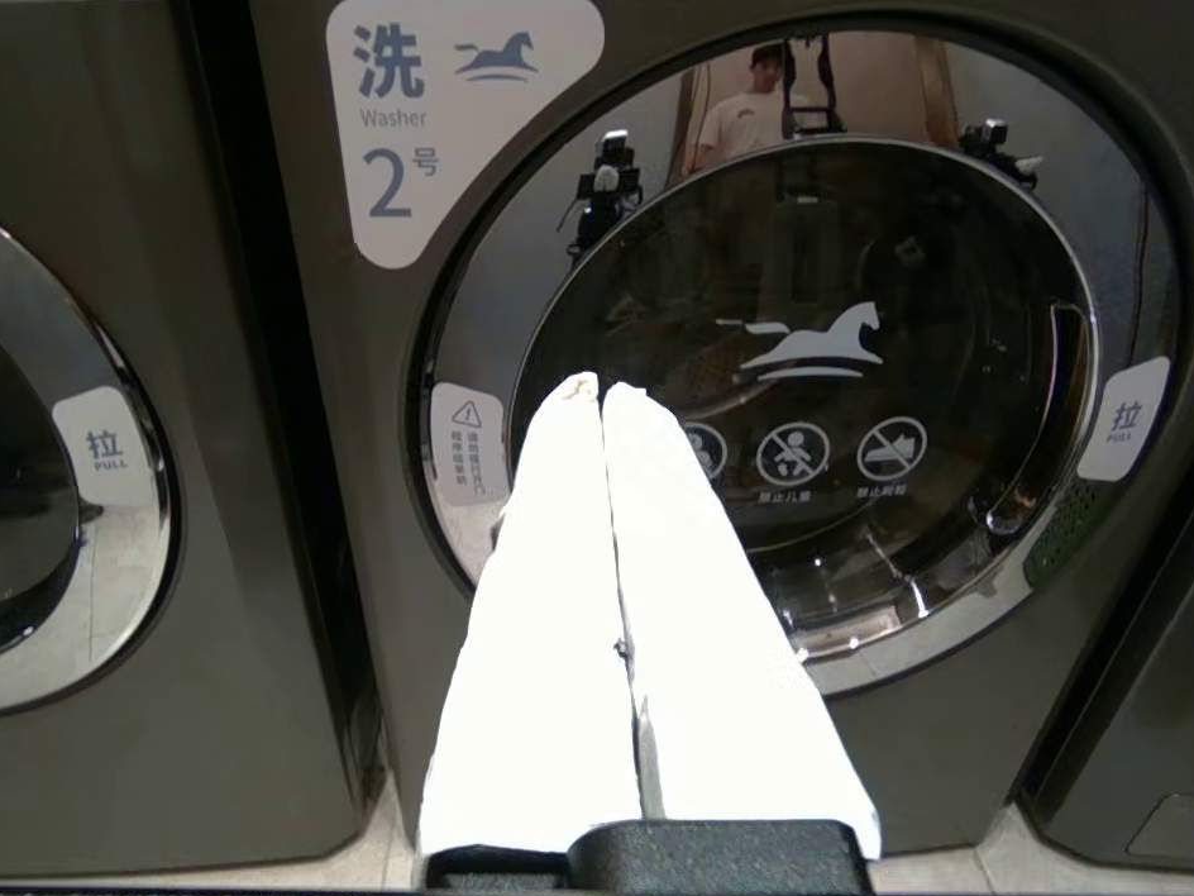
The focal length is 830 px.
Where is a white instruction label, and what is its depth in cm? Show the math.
Pixel: (1133, 394)
Edges: (1104, 480), (1144, 362)
Apparent size = √((1144 − 1104)² + (480 − 362)²) = 125 px
True size ≈ 9.3 cm
Depth = focal length × true size / apparent size = 830 × 9.3 / 125 = 61.8 cm
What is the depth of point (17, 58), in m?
0.46
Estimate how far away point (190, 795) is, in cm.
84.8
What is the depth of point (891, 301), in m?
0.55
